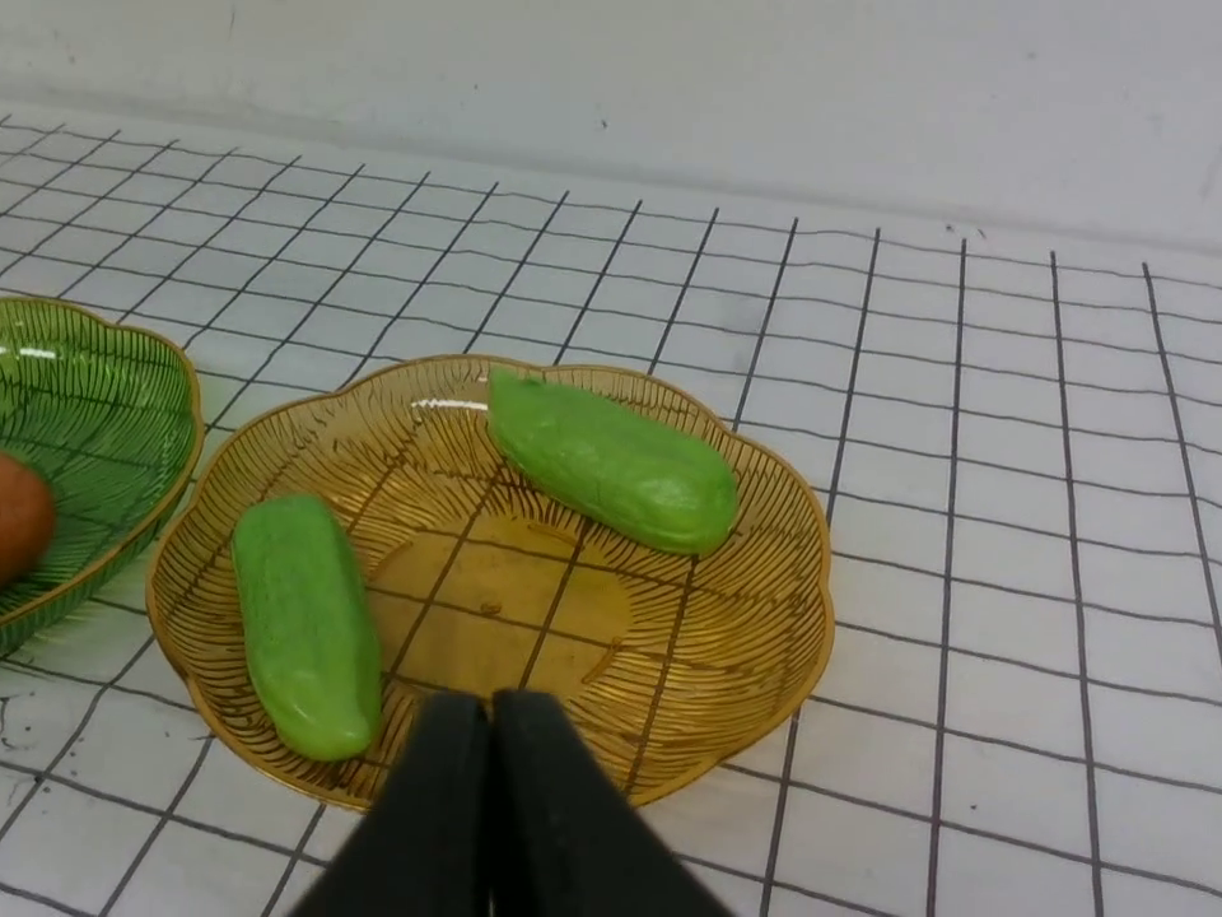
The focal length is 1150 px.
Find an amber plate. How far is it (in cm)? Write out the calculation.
Location: (674, 645)
Edges: (148, 586), (827, 576)
Span in the image = √((827 - 148)² + (586 - 576)²) = 679 px
Actual span ≈ 24.7 cm
Distance = focal length · actual span / span in the image = 1150 · 24.7 / 679 = 41.8 cm
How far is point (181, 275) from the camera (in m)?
0.676
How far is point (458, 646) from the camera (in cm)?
44.2
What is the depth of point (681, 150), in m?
0.731
